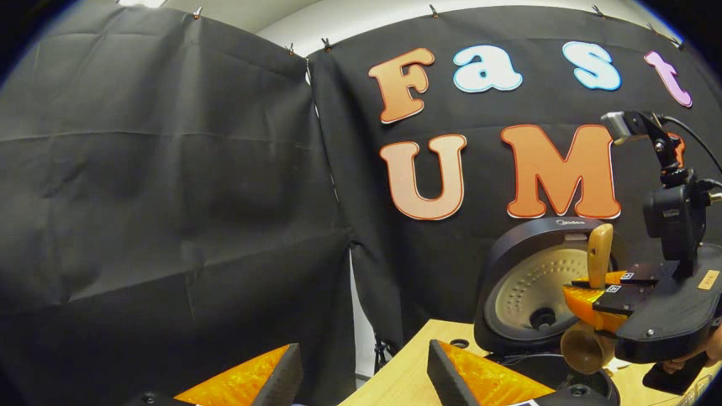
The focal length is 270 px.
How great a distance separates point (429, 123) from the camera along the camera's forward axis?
903 millimetres

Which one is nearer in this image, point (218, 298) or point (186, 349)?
point (186, 349)

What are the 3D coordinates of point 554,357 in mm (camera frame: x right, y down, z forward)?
(326, 275, 283)

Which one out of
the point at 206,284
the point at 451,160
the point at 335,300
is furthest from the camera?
the point at 335,300

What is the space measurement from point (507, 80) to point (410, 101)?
37.5cm

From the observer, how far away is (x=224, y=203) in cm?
67.1

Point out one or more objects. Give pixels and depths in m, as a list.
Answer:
- black rice cooker (529, 309): 0.321 m

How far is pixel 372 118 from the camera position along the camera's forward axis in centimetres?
105.4

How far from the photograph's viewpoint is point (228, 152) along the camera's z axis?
707 mm

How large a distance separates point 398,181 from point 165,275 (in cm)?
84.1

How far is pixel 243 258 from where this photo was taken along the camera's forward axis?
0.690 metres

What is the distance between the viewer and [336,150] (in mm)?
1140

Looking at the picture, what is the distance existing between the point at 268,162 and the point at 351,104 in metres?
0.516

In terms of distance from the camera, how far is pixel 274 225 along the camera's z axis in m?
0.830

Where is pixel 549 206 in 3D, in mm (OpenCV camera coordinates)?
(562, -7, 661)

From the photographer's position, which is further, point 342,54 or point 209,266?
point 342,54

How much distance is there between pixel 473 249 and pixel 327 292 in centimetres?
59.7

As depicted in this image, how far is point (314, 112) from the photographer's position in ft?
3.837
